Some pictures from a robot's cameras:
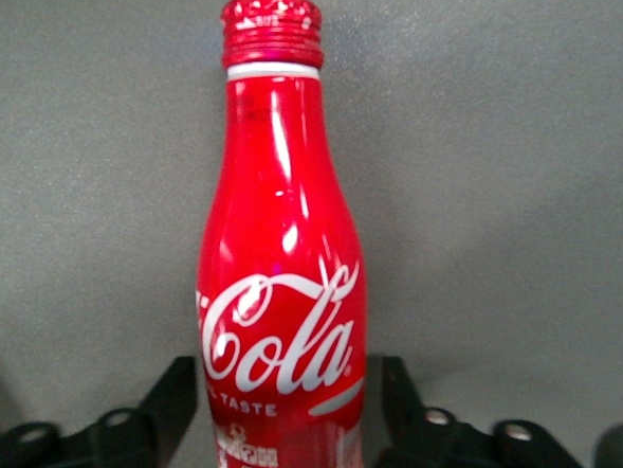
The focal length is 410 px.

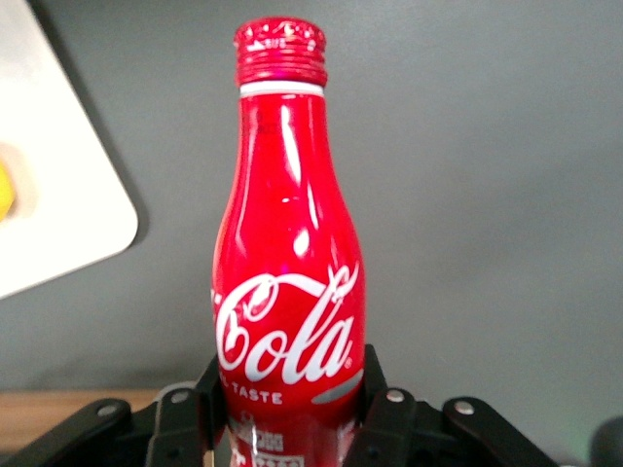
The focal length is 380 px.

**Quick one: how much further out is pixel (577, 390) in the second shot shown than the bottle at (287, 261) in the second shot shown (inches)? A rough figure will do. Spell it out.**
Sixteen inches

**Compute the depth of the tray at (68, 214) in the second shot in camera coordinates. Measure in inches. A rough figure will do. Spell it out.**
Fifteen inches

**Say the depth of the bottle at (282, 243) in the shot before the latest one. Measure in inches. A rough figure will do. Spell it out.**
Four inches

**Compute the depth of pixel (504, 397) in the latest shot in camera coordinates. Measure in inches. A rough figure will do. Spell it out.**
Nineteen inches

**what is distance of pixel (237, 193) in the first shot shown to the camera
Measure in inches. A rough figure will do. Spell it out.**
Four inches

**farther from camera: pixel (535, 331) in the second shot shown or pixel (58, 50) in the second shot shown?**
Pixel (535, 331) in the second shot shown

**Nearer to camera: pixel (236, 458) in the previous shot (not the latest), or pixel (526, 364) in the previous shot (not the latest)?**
Pixel (236, 458) in the previous shot (not the latest)

